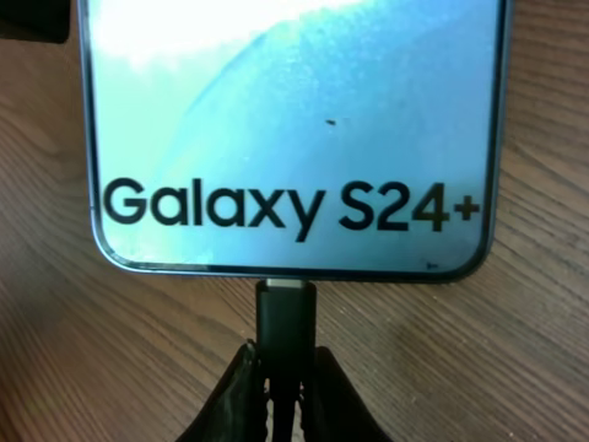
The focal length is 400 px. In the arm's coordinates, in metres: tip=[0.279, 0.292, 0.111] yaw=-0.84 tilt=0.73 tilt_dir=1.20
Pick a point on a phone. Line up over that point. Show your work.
Phone: at (295, 117)
Going straight down, the gripper lands at: (295, 365)
Offset right in the picture ≈ 0.013 m
Offset up in the picture ≈ 0.046 m
Picture right, in the arm's axes = (cos(yaw), sin(yaw)) = (cos(-0.84), sin(-0.84)) = (0.667, -0.745)
Picture up, in the arm's axes = (-sin(yaw), cos(yaw)) = (0.745, 0.667)
Move = offset right × picture right + offset up × picture up = 0.013 × (0.667, -0.745) + 0.046 × (0.745, 0.667) = (0.043, 0.021) m
Target = tip + move = (0.279, 0.292) + (0.043, 0.021) = (0.322, 0.313) m
Length of the move = √(0.043² + 0.021²) = 0.048 m
Lined up before moving (within 0.02 m)? 0.048 ≥ 0.02, so no
